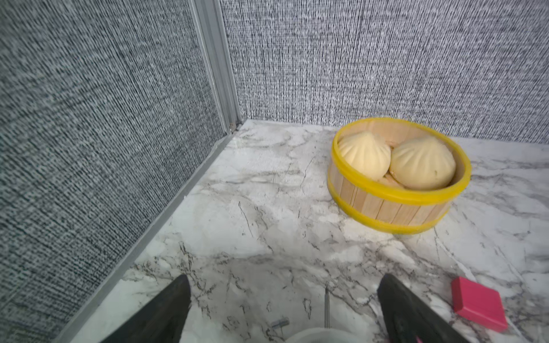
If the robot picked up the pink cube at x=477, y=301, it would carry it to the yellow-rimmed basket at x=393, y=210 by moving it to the left in the frame.
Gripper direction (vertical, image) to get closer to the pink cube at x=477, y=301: down.
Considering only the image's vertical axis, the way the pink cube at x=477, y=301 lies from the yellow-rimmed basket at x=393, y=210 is down.
